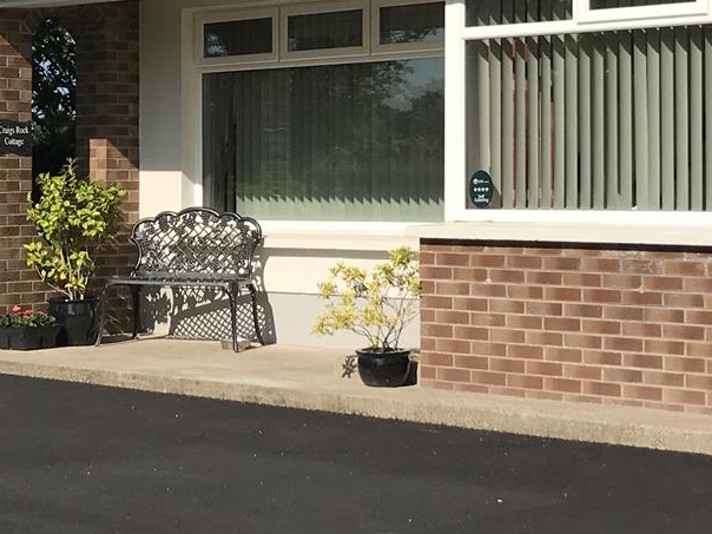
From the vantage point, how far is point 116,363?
11835mm

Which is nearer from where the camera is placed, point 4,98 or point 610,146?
point 610,146

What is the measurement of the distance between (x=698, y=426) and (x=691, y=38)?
2.28m

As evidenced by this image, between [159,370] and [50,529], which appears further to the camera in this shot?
[159,370]

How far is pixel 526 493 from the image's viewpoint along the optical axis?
25.8 ft

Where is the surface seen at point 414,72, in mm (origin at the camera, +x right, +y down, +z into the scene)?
(436, -1478, 12436)

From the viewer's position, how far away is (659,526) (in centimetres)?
717

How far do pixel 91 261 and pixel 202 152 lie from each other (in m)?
1.30

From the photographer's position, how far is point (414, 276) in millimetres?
11344

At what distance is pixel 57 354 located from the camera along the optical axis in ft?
41.2

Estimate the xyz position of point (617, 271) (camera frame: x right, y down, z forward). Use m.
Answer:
(1.51, 0.02, 9.72)

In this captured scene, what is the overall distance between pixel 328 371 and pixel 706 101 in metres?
3.33

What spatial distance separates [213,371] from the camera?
1134 cm

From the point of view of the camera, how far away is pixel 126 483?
815 cm

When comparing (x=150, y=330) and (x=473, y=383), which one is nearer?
(x=473, y=383)

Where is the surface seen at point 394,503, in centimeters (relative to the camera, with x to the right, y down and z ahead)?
(17, 109, 764)

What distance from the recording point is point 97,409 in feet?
34.5

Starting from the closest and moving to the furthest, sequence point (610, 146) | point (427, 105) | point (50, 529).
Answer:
1. point (50, 529)
2. point (610, 146)
3. point (427, 105)

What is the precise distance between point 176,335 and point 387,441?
4.63 meters

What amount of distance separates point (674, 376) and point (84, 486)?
348 cm

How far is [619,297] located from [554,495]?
7.15ft

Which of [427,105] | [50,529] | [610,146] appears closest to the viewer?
[50,529]

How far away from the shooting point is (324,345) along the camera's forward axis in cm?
1280
